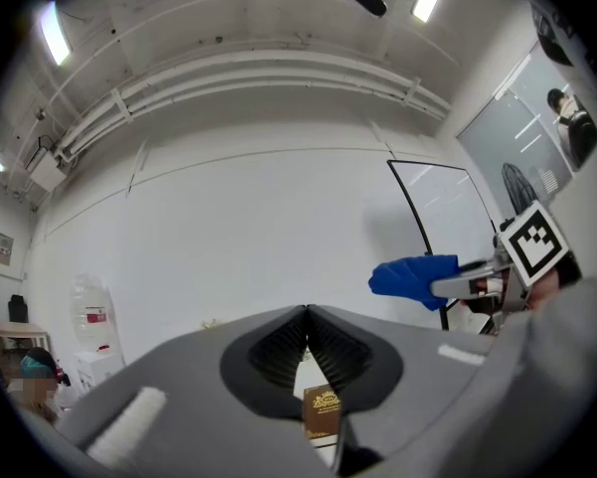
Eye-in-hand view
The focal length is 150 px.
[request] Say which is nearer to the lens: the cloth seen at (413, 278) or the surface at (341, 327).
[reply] surface at (341, 327)
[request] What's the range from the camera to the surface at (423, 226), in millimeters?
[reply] 632
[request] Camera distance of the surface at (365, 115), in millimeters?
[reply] 1431
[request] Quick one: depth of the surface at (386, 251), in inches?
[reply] 35.5
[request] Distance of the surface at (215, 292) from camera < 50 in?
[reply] yes
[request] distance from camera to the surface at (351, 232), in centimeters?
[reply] 91.6
